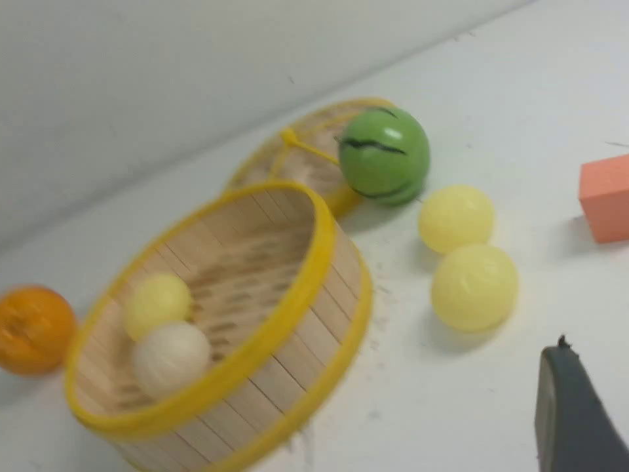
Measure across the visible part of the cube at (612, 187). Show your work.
Physical size ≈ 4.9 cm
Opposite edges: (607, 159), (624, 239)
Size in pixels = √((624 - 607)² + (239 - 159)²) = 82 px
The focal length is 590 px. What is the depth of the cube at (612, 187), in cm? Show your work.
Depth = focal length × physical size / size in pixels = 590 × 4.9 / 82 = 35.3 cm
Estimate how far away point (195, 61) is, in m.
0.785
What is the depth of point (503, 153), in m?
0.495
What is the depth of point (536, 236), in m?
0.400
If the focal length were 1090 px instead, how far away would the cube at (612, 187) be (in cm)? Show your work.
Depth = focal length × physical size / size in pixels = 1090 × 4.9 / 82 = 65.1 cm
